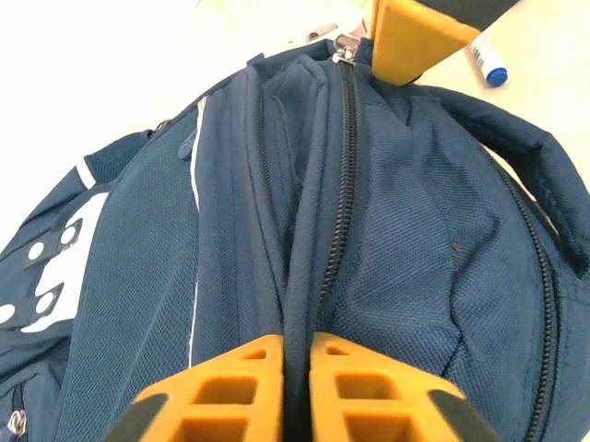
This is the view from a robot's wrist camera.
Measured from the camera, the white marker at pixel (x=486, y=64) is 25.8 cm away.
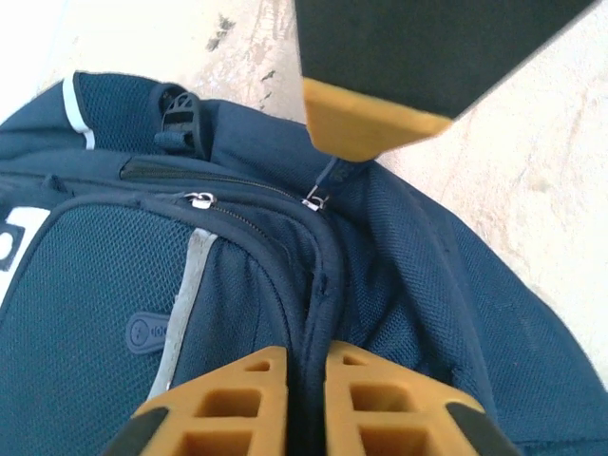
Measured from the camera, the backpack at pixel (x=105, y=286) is 13.2 cm away.
